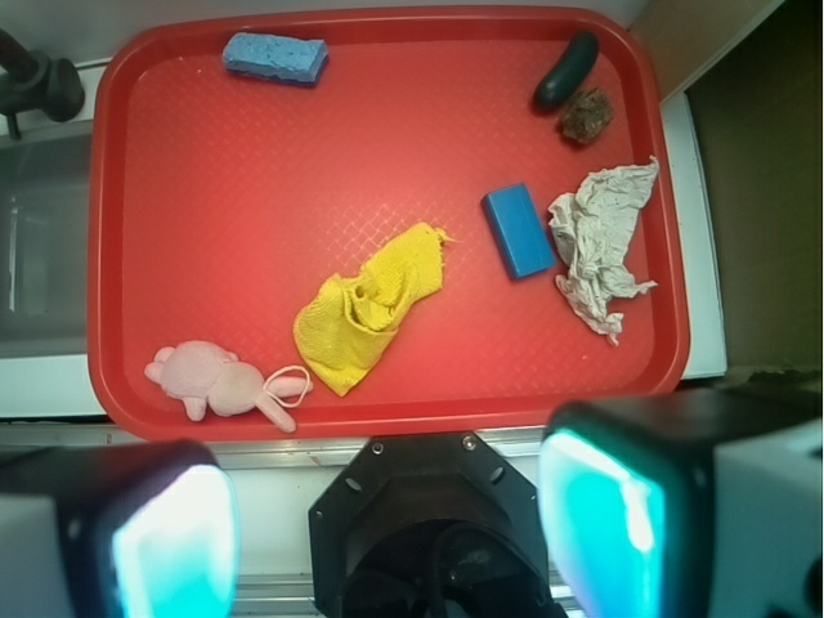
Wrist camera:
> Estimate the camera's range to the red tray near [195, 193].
0.307 metres, roughly.
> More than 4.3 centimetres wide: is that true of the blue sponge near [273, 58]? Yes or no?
No
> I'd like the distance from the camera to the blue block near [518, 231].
Maybe 0.299 metres.
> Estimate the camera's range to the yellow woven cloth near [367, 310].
About 0.285 metres from the camera.
